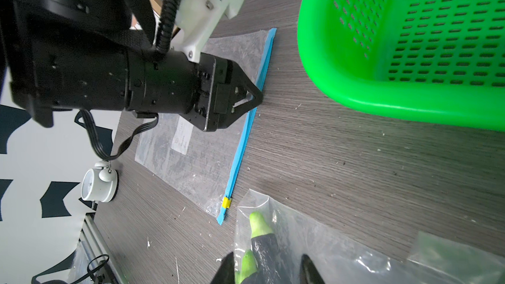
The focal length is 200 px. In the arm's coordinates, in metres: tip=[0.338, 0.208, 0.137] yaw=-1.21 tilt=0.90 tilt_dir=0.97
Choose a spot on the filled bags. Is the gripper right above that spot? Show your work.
Filled bags: pixel (334, 263)
Where the gripper would land: (271, 263)
Gap right in the image ≈ -0.010 m (as if seen from straight overhead; perspective puts the point's pixel right of the landing spot)
Gap up in the image ≈ -0.025 m
Image right, in the arm's axes = (cos(yaw), sin(yaw)) = (cos(-1.21), sin(-1.21)) = (0.353, -0.936)
Image up, in the arm's axes = (-sin(yaw), cos(yaw)) = (0.936, 0.353)
Move = gap right × image right + gap up × image up = -0.010 × (0.353, -0.936) + (-0.025) × (0.936, 0.353) = (-0.027, 0.001) m
Target = tip + move = (0.338, 0.208) + (-0.027, 0.001) = (0.311, 0.209) m
Distance to move = √((-0.027)² + 0.001²) = 0.027 m
Lined up (within 0.02 m)? 0.027 ≥ 0.02, so no
